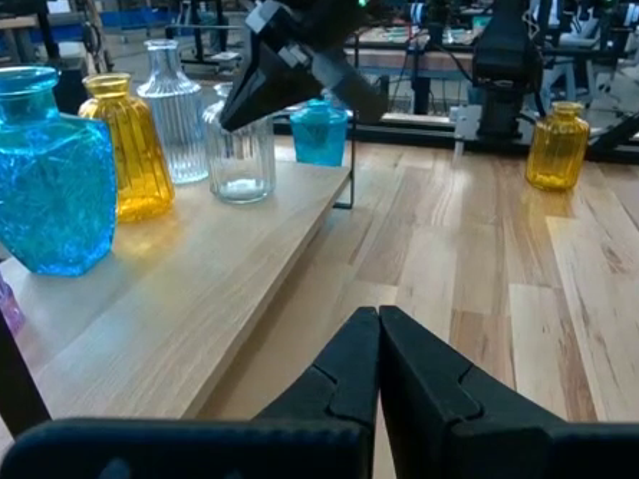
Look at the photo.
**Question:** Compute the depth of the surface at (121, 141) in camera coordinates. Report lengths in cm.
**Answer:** 36

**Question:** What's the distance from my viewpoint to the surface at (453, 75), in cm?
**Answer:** 160

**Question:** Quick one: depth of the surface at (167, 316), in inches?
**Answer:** 11

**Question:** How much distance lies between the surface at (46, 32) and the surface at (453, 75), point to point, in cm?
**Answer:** 339

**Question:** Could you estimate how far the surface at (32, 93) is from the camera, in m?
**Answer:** 0.27

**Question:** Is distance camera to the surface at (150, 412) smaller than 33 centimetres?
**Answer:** yes

